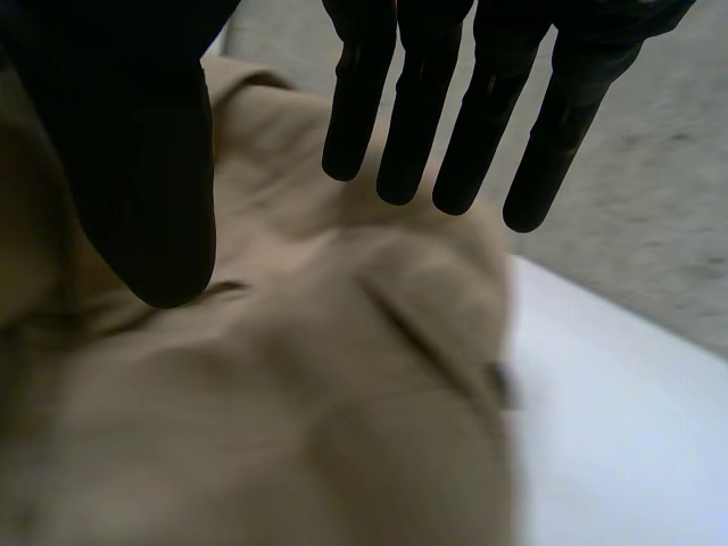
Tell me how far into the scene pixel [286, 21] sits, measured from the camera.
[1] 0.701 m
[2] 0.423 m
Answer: 1
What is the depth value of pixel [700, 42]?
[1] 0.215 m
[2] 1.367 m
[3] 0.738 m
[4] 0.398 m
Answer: 4
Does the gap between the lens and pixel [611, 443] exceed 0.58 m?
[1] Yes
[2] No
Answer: 2
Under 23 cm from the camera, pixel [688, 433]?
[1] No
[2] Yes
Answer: 1
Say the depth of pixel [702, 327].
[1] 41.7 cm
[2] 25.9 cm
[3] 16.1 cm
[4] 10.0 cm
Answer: 1
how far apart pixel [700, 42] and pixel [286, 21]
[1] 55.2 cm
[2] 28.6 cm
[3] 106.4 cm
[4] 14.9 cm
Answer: 1
